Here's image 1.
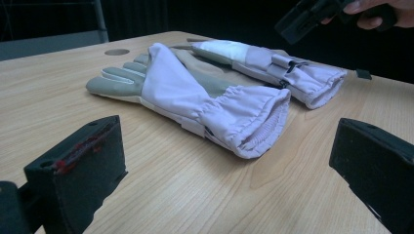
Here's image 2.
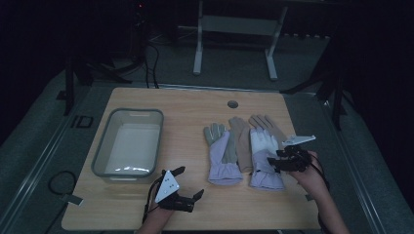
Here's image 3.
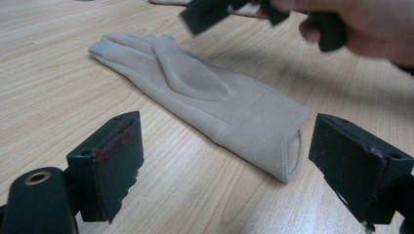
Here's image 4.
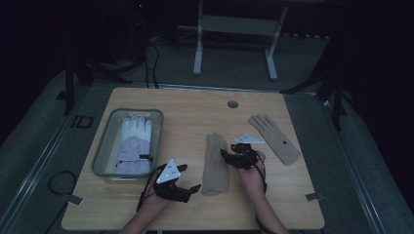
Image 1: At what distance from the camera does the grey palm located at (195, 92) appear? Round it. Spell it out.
Twenty-two centimetres
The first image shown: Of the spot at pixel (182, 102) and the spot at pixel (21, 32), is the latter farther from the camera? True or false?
True
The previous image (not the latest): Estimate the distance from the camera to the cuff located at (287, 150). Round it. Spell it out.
Fifteen centimetres
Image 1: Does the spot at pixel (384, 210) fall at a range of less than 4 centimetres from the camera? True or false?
False
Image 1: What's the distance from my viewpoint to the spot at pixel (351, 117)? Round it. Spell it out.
Twenty-six centimetres
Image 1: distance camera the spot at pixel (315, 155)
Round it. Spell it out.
Twenty centimetres
